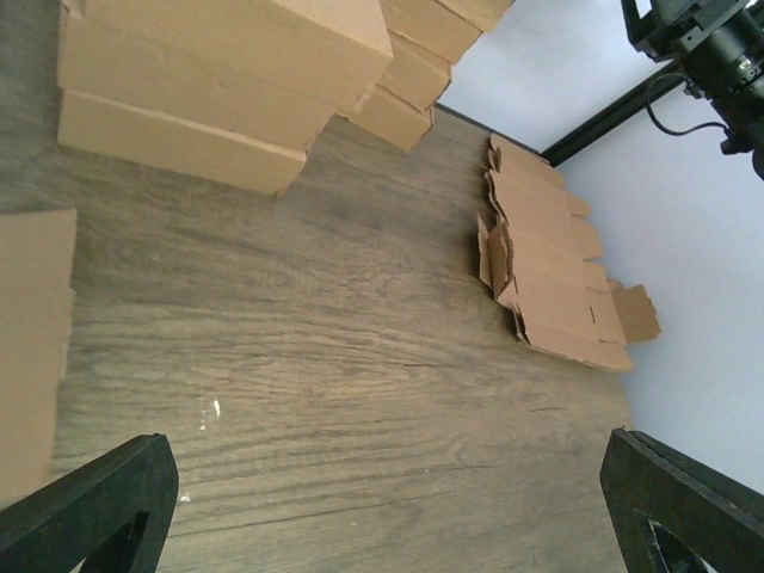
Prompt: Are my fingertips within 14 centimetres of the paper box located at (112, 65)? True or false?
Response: false

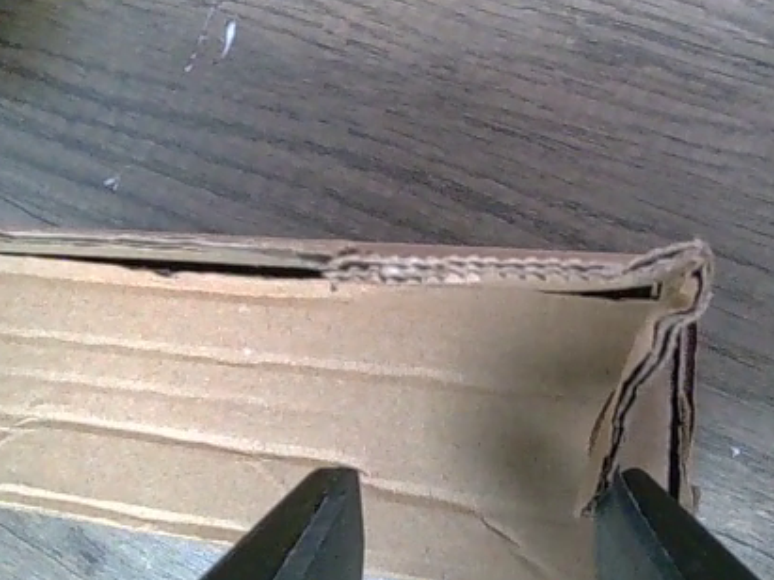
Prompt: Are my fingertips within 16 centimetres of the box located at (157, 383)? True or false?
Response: true

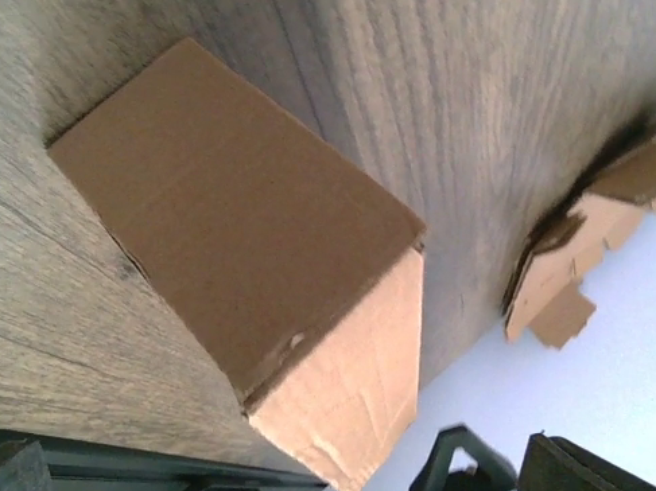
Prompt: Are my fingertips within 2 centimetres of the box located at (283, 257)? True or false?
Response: false

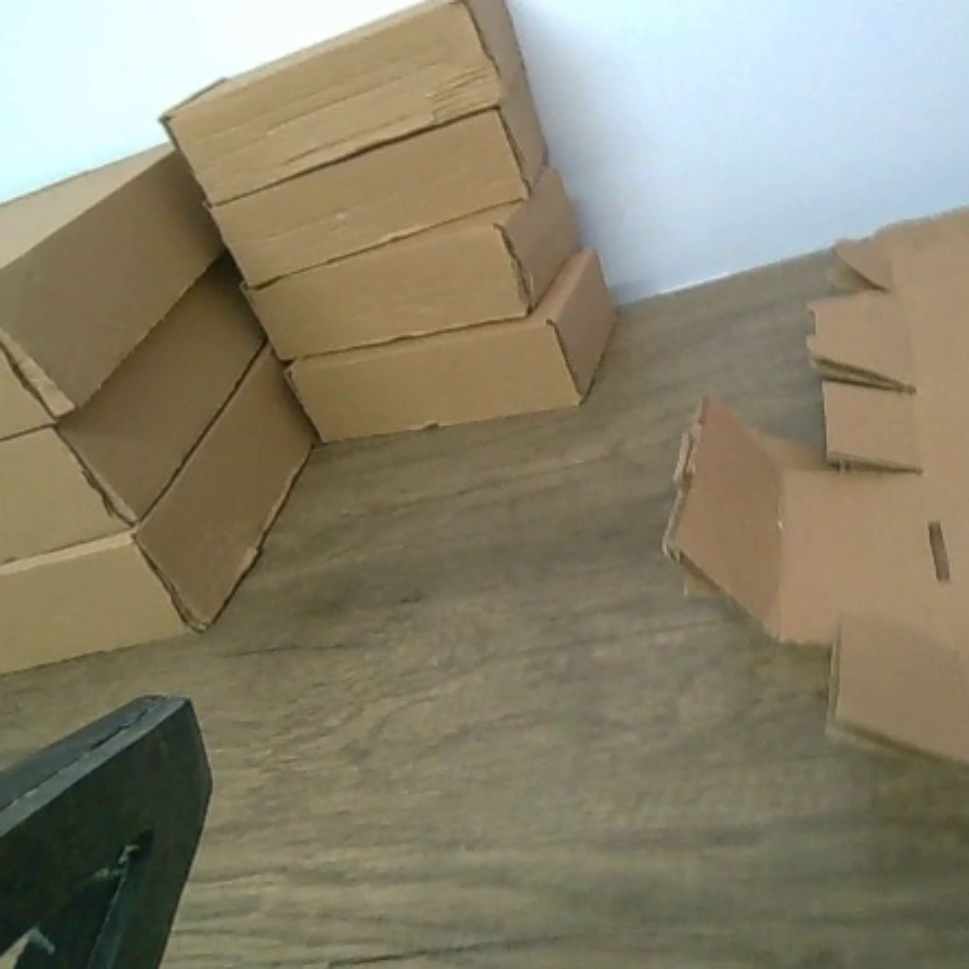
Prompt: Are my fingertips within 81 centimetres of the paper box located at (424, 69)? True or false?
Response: true

